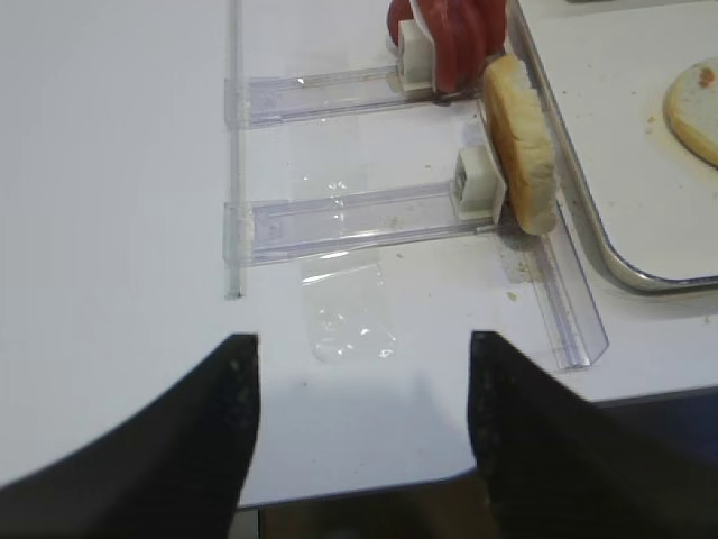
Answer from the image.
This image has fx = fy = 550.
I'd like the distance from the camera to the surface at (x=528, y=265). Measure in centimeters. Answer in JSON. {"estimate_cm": 29.8}
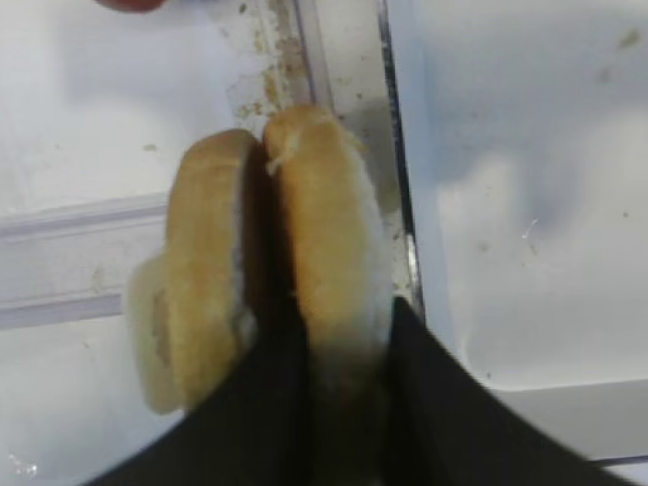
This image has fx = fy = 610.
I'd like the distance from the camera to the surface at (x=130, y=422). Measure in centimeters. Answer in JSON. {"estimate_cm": 22.5}
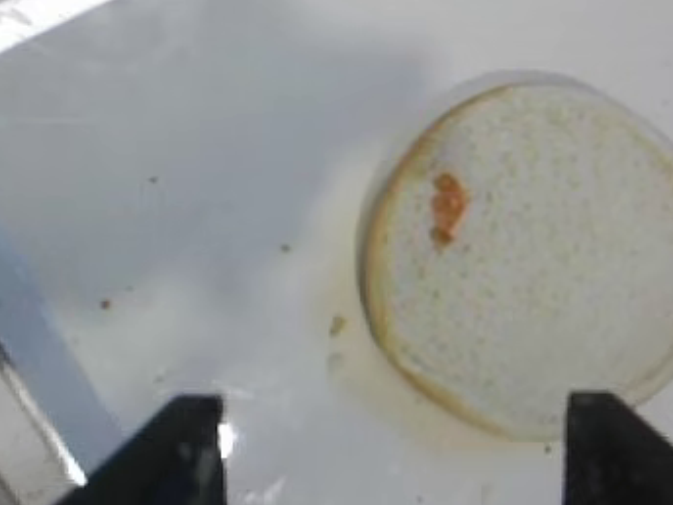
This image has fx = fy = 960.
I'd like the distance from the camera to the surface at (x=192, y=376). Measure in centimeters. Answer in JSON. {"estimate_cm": 22.3}
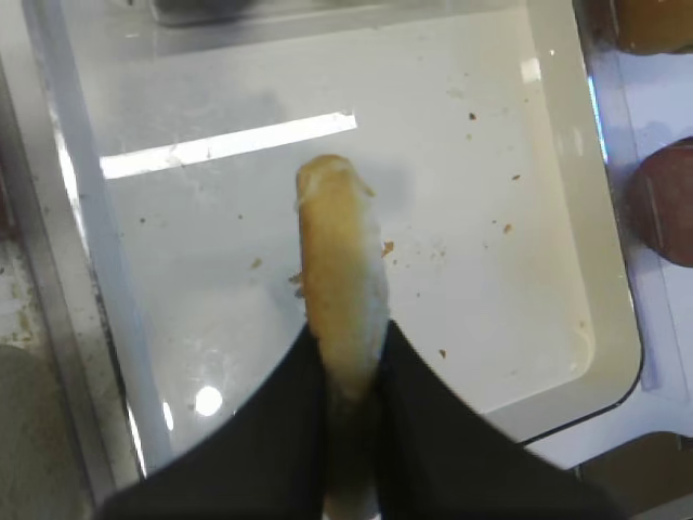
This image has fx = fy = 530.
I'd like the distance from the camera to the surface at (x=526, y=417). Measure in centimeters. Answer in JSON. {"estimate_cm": 27.8}
